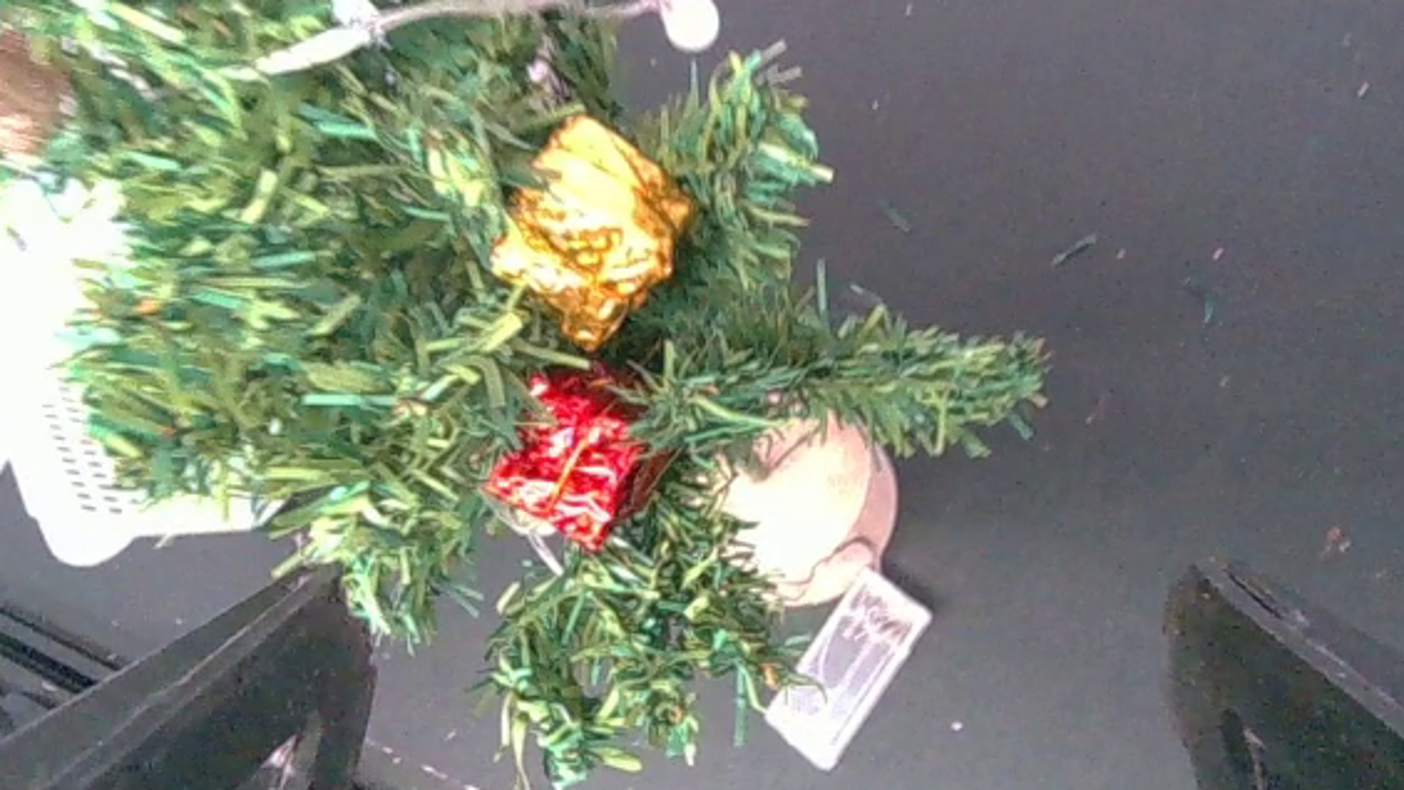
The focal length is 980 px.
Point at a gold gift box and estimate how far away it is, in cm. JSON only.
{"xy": [595, 229], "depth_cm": 19.6}
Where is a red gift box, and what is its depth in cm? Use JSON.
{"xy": [567, 455], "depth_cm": 23.1}
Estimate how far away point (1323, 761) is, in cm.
7.1
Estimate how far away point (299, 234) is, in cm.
17.3
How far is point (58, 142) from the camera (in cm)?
16.6
